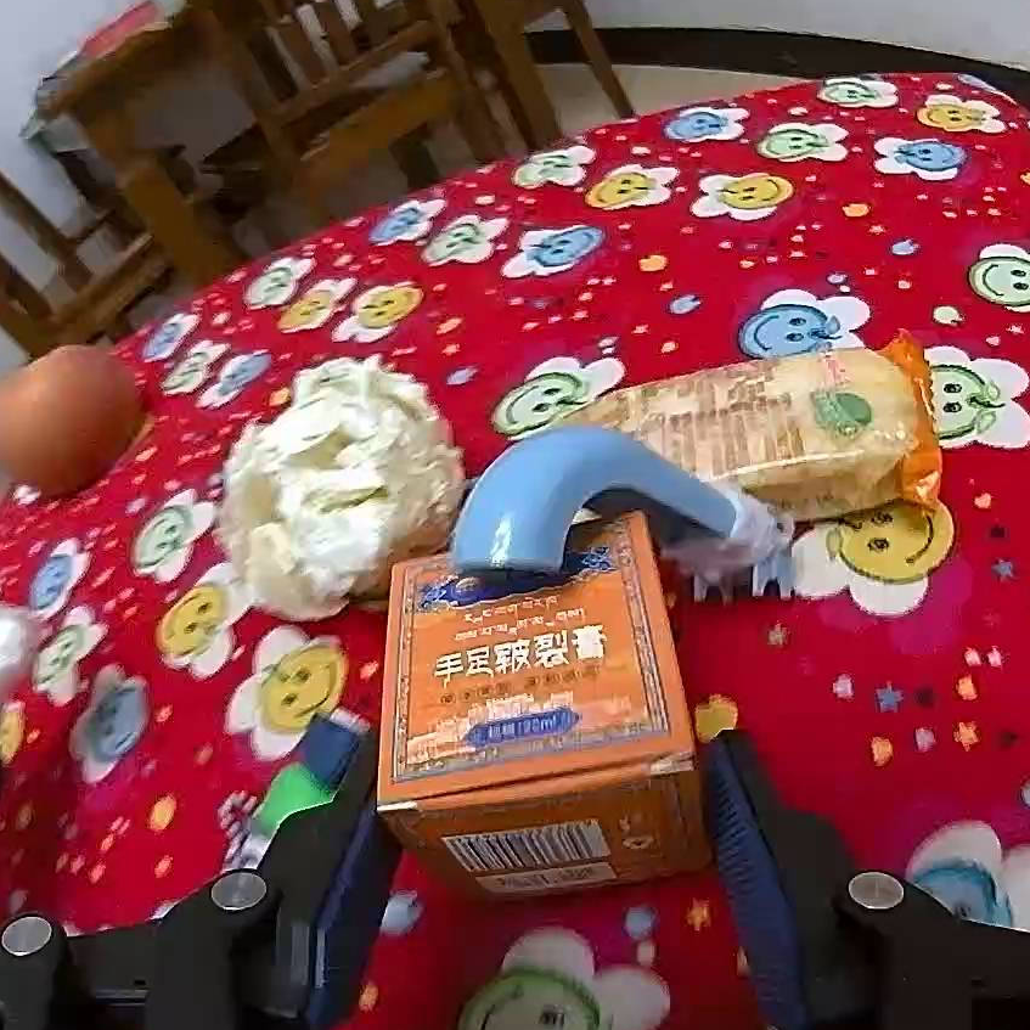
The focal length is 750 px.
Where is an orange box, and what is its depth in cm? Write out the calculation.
Location: (538, 749)
Endpoints: (379, 751), (681, 686)
Span in the image = sqrt((681 - 379)**2 + (751 - 686)**2) = 309 px
Physical span ~ 4.3 cm
Depth = focal length * physical span / span in the image = 750 * 4.3 / 309 = 10.4 cm
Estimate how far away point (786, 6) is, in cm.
137.9
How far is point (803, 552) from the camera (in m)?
0.156
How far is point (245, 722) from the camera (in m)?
0.180
